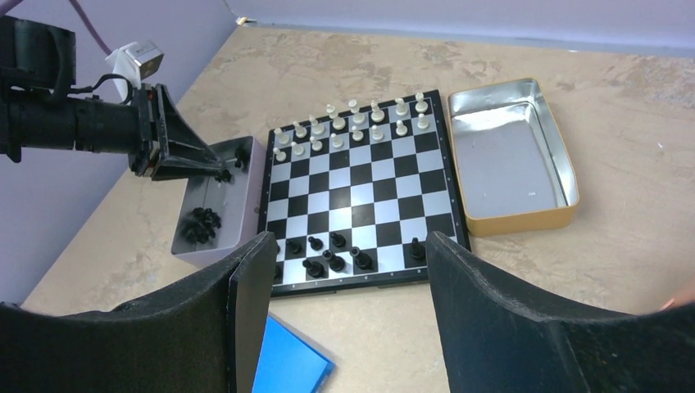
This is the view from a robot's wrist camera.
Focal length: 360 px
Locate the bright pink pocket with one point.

I don't see the bright pink pocket anywhere in the frame.

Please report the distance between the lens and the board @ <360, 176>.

It's roughly 0.496 meters from the lens.

